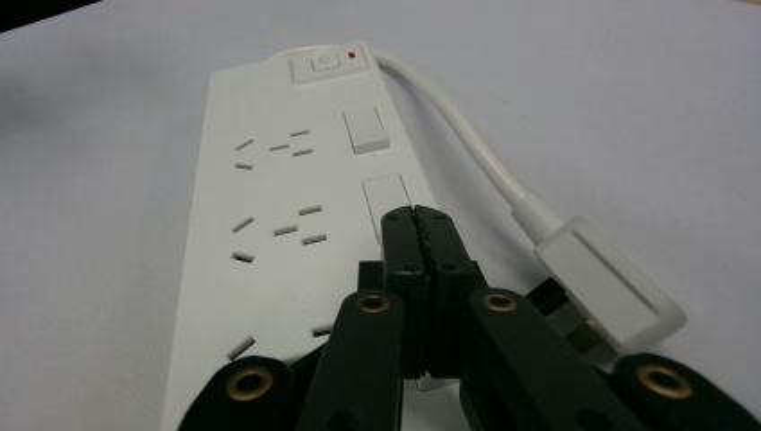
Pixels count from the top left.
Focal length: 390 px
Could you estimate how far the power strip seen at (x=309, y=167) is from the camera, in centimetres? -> 14.3 cm
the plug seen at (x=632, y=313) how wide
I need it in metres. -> 0.017 m
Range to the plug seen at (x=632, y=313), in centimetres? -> 8.9 cm
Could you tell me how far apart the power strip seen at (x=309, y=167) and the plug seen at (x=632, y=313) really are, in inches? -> 4.2 in
